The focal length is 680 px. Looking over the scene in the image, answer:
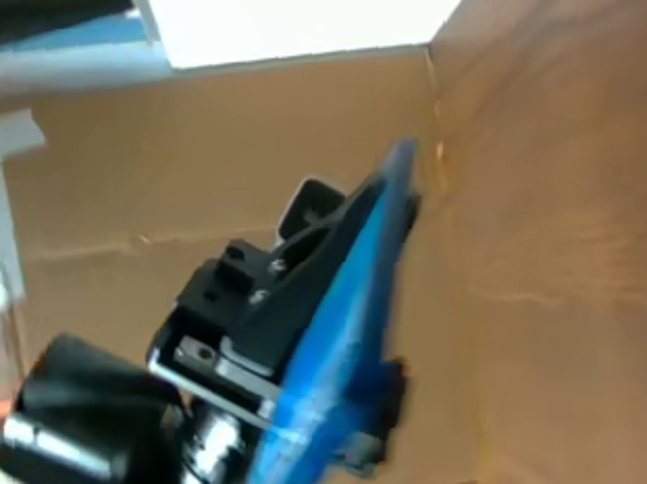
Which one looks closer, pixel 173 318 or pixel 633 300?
pixel 173 318

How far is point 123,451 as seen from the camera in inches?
11.56

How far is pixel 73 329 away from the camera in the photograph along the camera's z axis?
83.4 cm

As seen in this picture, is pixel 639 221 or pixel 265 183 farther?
pixel 265 183

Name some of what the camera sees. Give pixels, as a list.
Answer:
- phone (338, 335)

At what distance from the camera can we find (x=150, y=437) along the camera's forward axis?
0.299 meters

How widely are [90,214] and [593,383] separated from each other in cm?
60.6

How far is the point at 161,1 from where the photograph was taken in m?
0.716

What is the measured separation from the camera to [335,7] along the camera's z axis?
788 mm

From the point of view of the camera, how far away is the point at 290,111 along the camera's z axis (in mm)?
891

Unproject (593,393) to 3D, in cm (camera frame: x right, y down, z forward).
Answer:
(23.9, 13.5, 59.8)

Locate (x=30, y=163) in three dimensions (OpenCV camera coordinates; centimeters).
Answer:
(-36.4, -9.8, 82.9)

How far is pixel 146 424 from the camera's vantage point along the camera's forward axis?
0.300 metres

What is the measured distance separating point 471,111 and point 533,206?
0.187 m

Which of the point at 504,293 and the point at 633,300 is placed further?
the point at 504,293

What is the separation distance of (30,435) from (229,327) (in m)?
0.115

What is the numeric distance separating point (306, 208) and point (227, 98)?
57.8cm

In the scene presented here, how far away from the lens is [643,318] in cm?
51.0
